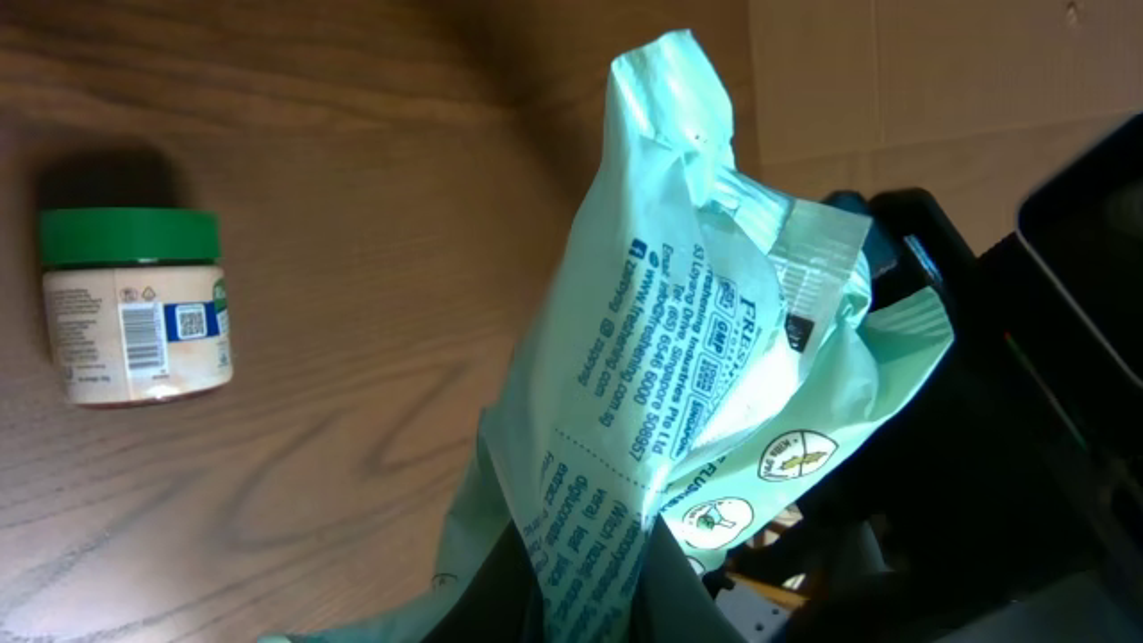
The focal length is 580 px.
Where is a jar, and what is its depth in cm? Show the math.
Location: (129, 258)
Edges: (129, 208), (142, 402)
Apparent size = √((142 - 129)² + (402 - 208)²) = 194 px
Real size ≈ 8.2 cm
Distance = focal length × real size / apparent size = 580 × 8.2 / 194 = 24.5 cm
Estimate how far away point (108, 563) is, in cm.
29.0
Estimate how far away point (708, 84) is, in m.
0.10
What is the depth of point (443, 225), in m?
0.44
